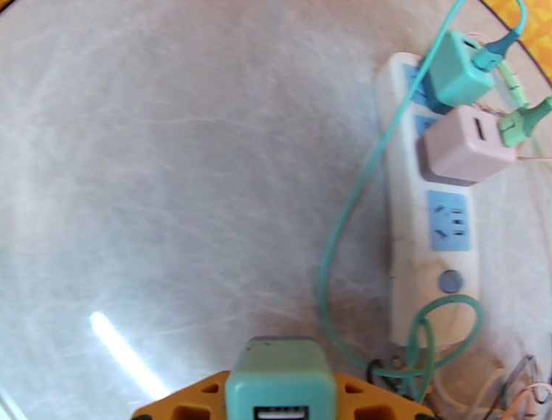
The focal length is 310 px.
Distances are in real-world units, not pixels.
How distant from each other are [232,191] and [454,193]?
4.99 inches

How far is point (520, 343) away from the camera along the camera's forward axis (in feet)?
0.578

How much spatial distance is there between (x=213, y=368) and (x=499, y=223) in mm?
230

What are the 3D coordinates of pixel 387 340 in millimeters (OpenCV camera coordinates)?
(65, 76, 159)

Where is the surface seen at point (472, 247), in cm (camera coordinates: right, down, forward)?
(11.5, 2.1, 15.1)

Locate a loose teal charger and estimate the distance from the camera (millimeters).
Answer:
(280, 382), 60 millimeters

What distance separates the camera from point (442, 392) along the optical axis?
15.5 centimetres

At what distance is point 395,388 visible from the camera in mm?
149

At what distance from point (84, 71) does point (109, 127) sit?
0.198 feet

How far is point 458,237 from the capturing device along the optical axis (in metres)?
0.150

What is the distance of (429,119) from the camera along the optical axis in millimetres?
163

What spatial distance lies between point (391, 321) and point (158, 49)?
0.230m

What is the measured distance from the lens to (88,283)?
5.49 inches

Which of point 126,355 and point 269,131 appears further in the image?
point 269,131

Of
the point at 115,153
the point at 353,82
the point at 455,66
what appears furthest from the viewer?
the point at 353,82

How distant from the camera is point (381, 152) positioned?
0.186m

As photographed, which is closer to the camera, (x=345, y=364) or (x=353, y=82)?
(x=345, y=364)

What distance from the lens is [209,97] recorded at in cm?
17.5
